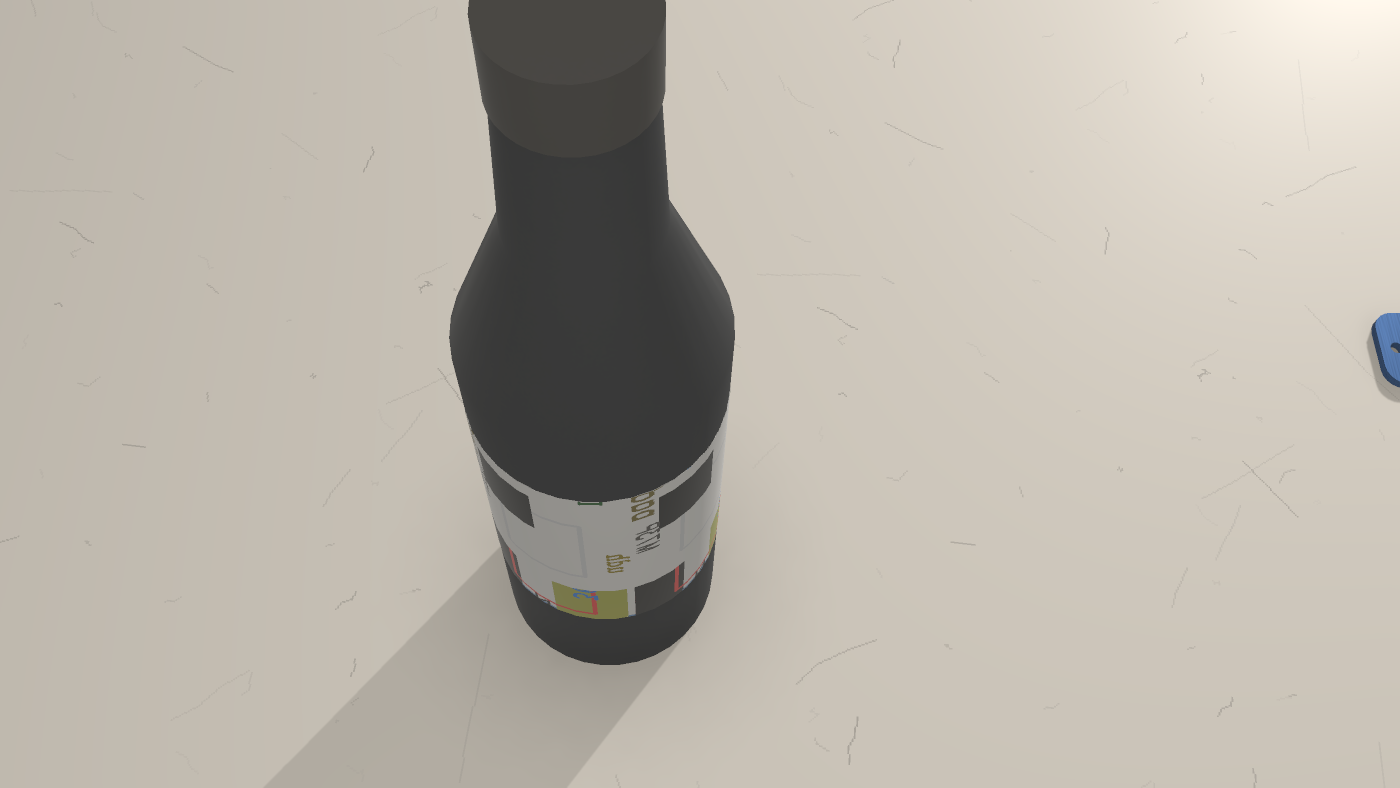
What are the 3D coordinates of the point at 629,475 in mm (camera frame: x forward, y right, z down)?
(288, -15, 17)

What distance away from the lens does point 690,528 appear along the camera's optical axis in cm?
33.4

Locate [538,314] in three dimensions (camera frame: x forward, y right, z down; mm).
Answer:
(256, -30, -15)

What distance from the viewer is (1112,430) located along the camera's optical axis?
17.30 inches

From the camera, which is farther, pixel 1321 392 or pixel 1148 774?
pixel 1321 392

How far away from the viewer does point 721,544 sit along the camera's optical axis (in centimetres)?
41.7

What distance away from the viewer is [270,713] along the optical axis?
0.39 meters

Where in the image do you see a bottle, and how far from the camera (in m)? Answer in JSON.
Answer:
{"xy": [592, 334], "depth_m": 0.257}

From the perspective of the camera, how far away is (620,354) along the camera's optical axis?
0.26 m

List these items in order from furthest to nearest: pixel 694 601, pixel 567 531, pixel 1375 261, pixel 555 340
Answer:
pixel 1375 261
pixel 694 601
pixel 567 531
pixel 555 340

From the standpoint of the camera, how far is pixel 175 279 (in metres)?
0.46

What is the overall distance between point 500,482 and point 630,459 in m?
0.04

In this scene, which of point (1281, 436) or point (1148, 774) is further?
point (1281, 436)

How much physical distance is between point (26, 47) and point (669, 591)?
32.7 cm

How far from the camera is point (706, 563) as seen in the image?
1.231 ft

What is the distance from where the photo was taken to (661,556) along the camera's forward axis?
33.6 centimetres

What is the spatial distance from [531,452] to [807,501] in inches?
6.29

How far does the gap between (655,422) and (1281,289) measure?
283mm
